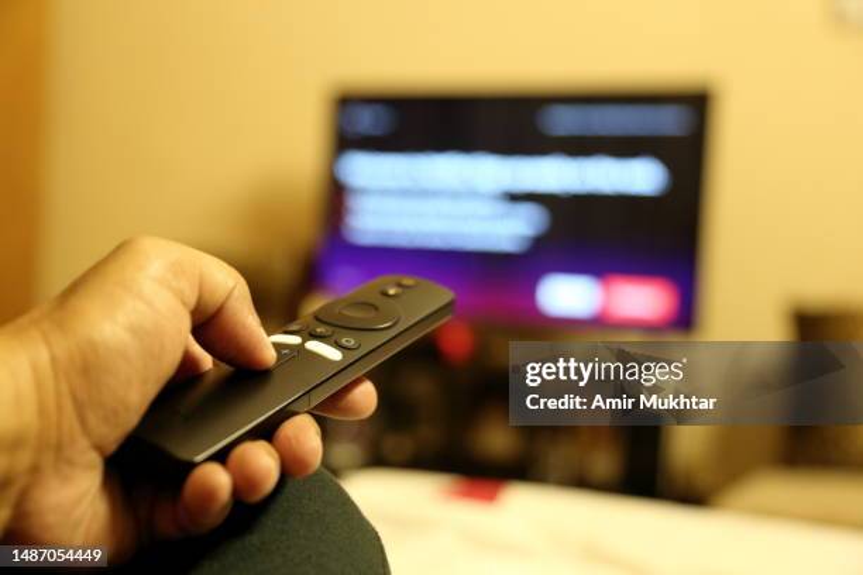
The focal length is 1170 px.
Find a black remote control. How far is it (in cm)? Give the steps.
Location: (291, 375)
Edges: (124, 460), (443, 288)
Span in the image = √((443 − 124)² + (460 − 288)²) = 362 px
True span ≈ 11.0 cm
Distance = focal length × true span ÷ span in the image = 1170 × 11.0 ÷ 362 = 35.6 cm
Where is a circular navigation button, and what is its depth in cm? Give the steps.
Location: (360, 313)
Edges: (315, 313), (399, 313)
Span in the image = 399 − 315 = 84 px
True span ≈ 2.8 cm
Distance = focal length × true span ÷ span in the image = 1170 × 2.8 ÷ 84 = 39.0 cm
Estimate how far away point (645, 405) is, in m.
0.359
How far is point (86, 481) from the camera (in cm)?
32.9
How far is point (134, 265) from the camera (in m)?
0.342
